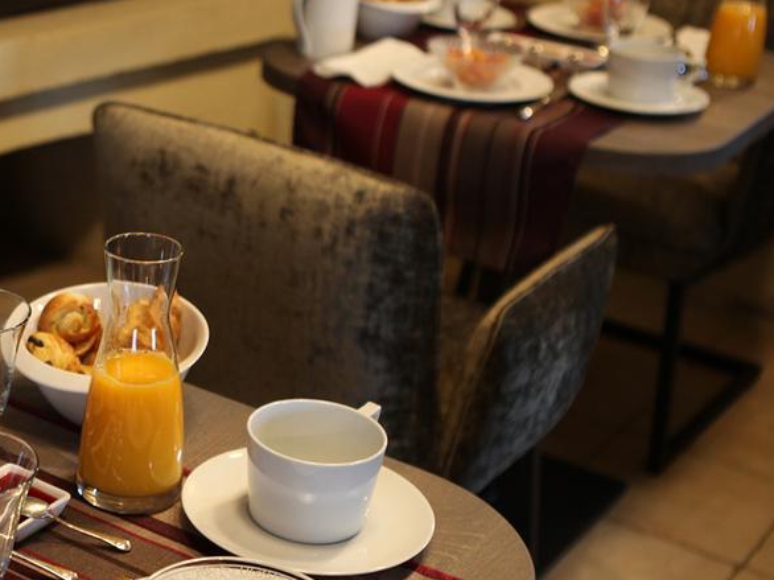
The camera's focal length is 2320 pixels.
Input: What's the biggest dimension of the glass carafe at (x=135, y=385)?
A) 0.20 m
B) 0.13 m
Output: A)
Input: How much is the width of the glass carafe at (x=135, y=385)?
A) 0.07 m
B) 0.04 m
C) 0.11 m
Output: A)
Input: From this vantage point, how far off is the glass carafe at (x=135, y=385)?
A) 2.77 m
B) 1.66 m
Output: B)
